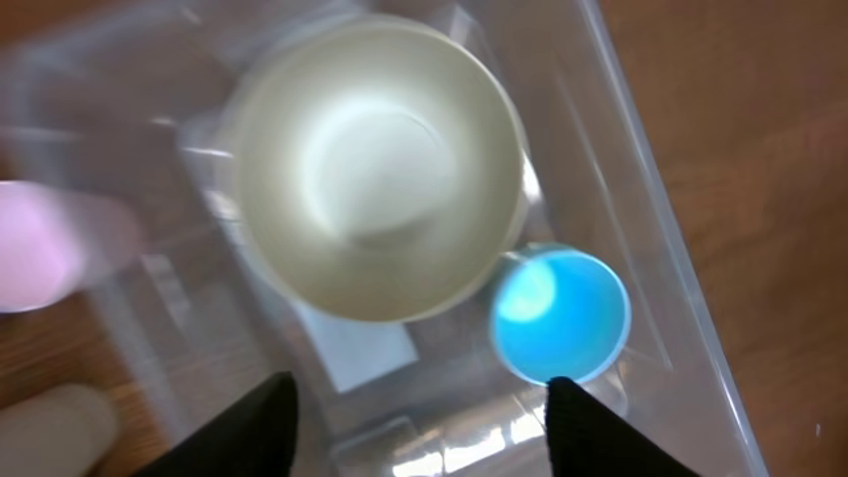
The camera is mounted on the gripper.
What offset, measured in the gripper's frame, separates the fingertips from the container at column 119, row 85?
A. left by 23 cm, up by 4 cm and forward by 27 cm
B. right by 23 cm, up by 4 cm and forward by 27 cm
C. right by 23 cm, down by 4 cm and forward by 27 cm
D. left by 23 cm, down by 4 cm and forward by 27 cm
A
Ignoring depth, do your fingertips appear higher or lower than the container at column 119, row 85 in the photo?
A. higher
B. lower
B
